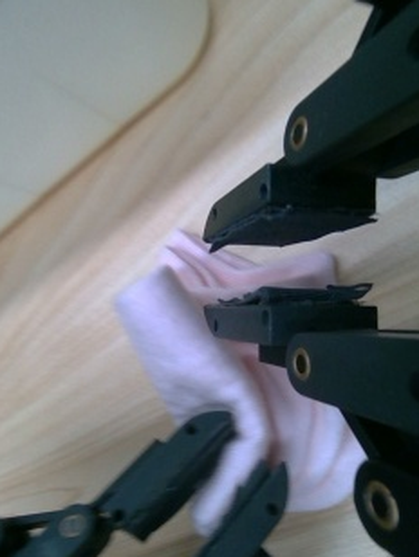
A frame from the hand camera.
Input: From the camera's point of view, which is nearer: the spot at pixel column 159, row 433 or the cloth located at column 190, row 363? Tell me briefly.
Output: That would be the cloth located at column 190, row 363.
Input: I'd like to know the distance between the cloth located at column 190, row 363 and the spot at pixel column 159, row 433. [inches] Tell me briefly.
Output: About 3 inches, straight-line.
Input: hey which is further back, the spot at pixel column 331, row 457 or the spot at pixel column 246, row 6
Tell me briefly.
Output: The spot at pixel column 246, row 6, I'd say.
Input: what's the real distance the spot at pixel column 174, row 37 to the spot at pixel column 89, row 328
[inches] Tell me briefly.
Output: roughly 5 inches
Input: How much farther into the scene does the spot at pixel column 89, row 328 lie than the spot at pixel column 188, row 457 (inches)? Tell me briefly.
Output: 3 inches.
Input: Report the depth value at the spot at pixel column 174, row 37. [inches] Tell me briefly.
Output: Close to 6 inches.
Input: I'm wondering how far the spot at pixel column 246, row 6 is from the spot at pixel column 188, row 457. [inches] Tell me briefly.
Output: About 6 inches apart.
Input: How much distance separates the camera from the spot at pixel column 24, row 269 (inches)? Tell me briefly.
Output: The spot at pixel column 24, row 269 sits about 8 inches away.
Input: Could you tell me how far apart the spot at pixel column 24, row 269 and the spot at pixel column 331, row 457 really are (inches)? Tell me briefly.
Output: roughly 7 inches
